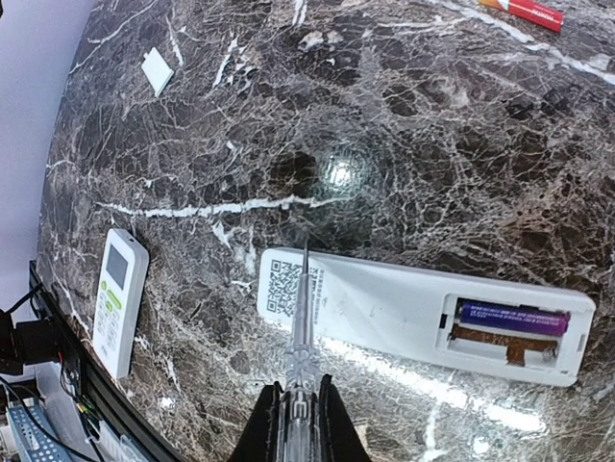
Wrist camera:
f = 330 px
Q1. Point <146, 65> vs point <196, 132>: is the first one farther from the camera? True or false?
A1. True

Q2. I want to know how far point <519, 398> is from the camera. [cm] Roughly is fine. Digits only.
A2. 11

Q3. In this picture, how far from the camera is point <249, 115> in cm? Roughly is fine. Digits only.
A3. 19

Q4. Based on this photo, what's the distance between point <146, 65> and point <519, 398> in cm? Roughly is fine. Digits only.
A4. 37

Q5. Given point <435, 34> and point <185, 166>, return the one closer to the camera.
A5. point <435, 34>

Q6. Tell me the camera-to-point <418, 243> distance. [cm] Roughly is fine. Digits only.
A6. 14

